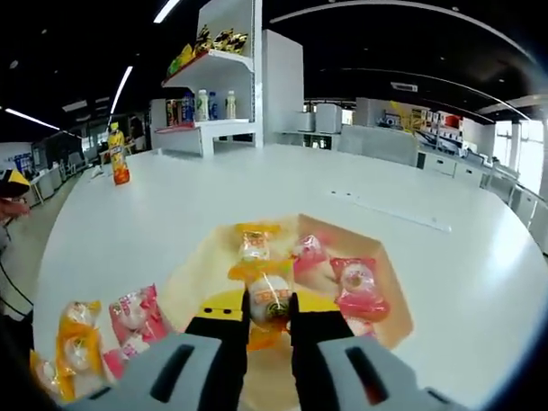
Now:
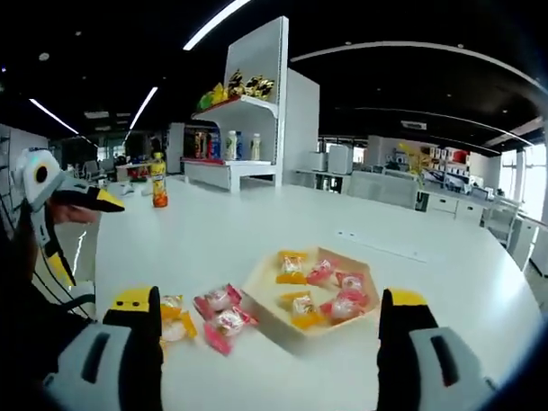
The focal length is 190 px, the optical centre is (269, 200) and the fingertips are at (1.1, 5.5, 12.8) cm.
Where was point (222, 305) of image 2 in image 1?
[136, 322]
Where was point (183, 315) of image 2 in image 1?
[93, 333]
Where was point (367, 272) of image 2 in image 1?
[382, 255]
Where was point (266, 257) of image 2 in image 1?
[215, 236]
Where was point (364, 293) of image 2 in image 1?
[381, 297]
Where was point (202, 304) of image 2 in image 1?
[113, 318]
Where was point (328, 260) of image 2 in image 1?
[317, 235]
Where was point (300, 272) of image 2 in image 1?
[267, 259]
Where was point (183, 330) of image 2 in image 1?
[87, 357]
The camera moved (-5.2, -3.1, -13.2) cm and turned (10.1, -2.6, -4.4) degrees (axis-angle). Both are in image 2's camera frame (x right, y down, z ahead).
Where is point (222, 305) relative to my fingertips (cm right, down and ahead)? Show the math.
In image 1: (136, 322)
Lens distortion: too large to triangulate
Depth by eye ≈ 21.8 cm
Right of the camera ≈ -6.1 cm
Down from the camera ≈ 13.8 cm
Offset = (right, down, depth) - fingertips = (-6.1, 13.8, 21.8) - (1.1, 5.5, 12.8) = (-7.2, 8.3, 9.0) cm
Between the fingers? no
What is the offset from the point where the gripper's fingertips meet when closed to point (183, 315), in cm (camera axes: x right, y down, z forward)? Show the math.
In image 1: (93, 333)
Lens distortion: too large to triangulate
Depth by eye ≈ 18.9 cm
Right of the camera ≈ -10.8 cm
Down from the camera ≈ 14.5 cm
Offset = (right, down, depth) - fingertips = (-10.8, 14.5, 18.9) - (1.1, 5.5, 12.8) = (-11.9, 9.0, 6.1) cm
Between the fingers? no
